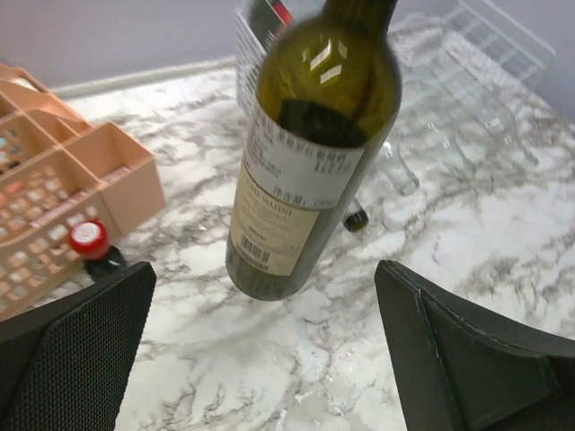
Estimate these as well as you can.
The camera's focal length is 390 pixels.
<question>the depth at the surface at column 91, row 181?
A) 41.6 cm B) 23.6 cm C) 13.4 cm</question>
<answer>A) 41.6 cm</answer>
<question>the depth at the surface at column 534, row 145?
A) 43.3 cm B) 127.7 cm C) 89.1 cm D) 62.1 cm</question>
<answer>D) 62.1 cm</answer>
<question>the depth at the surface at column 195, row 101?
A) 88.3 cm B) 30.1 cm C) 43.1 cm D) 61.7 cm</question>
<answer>D) 61.7 cm</answer>
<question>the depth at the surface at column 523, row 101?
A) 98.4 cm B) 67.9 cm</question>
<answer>B) 67.9 cm</answer>
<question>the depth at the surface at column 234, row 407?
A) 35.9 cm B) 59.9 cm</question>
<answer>A) 35.9 cm</answer>
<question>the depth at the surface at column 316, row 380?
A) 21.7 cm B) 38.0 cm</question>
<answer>B) 38.0 cm</answer>
